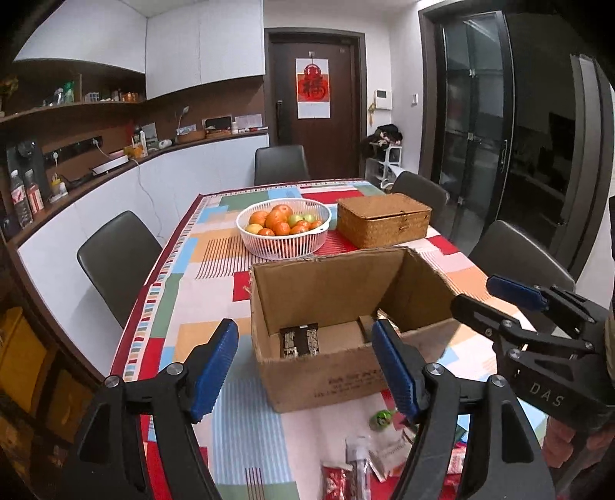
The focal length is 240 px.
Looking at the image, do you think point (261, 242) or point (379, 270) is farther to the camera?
point (261, 242)

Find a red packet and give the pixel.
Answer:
(336, 483)

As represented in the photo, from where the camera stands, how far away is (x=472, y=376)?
0.926 feet

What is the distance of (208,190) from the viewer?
6.064 feet

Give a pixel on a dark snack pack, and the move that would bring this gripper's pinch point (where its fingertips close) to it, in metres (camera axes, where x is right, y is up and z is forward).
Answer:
(300, 340), offset (-0.007, -0.086, 0.217)

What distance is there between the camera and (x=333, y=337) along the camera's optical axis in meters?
0.372

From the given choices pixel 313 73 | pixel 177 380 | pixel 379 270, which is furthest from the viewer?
pixel 313 73

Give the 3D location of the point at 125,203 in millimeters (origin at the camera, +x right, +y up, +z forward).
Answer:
(-1033, 337, 1047)

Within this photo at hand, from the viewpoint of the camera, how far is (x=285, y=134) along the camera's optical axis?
2.130 m

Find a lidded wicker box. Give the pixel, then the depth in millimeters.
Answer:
[384, 223], 570 millimeters

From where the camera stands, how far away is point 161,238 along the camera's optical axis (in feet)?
4.916

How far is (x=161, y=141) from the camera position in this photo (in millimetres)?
1587

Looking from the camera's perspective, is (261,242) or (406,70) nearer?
(261,242)

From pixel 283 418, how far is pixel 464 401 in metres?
0.277

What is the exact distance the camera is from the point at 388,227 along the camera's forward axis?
22.81 inches

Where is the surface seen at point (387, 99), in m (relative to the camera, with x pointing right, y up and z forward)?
(0.832, 1.628, 1.866)

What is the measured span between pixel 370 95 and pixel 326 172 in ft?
3.203

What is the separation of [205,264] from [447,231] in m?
1.858

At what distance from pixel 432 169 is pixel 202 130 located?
198.1cm

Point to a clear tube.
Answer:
(358, 458)

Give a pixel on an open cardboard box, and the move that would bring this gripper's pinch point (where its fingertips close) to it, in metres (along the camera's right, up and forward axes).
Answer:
(327,369), offset (0.022, -0.069, 0.079)

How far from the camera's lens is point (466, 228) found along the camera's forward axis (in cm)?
147.1
